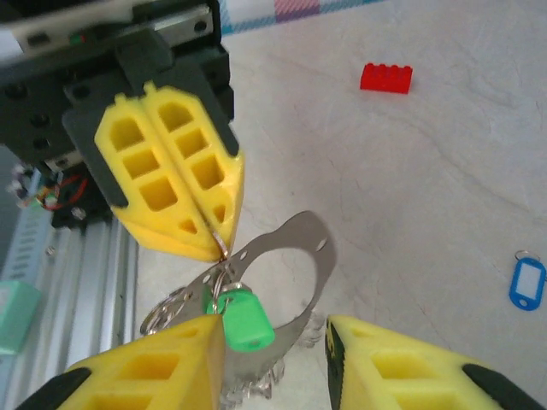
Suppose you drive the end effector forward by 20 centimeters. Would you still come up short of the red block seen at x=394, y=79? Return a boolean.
True
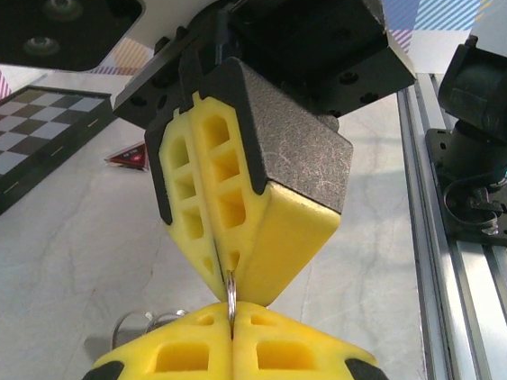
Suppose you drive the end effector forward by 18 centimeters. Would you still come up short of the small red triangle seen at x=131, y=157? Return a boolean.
True
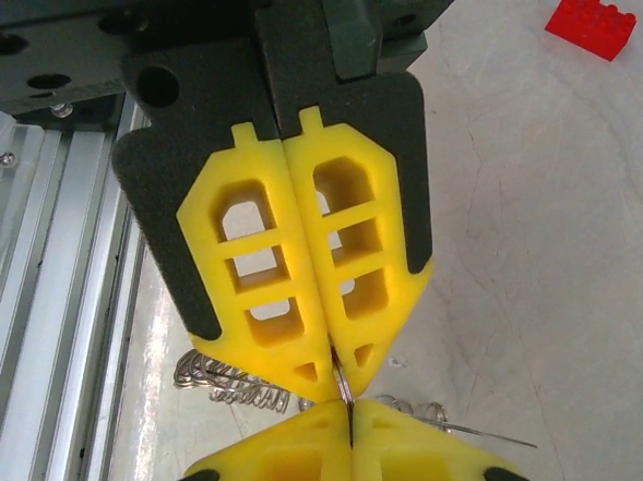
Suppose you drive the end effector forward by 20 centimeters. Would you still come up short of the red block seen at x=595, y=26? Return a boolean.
True
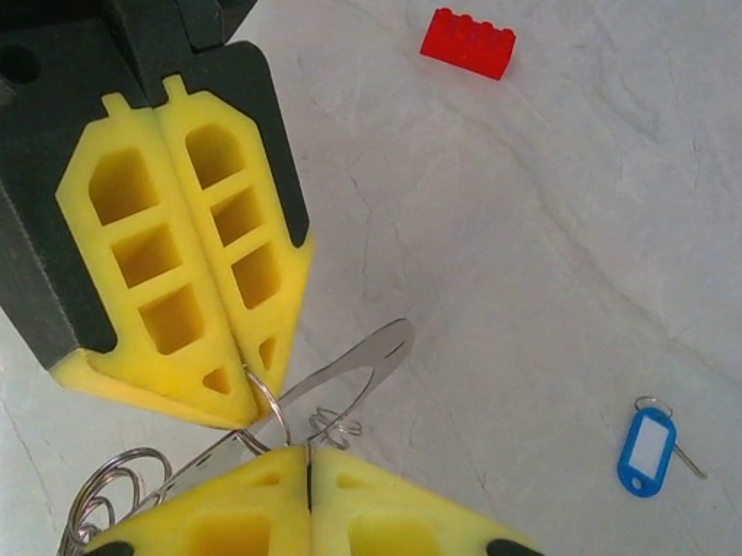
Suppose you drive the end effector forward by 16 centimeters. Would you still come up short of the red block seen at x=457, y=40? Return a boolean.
True
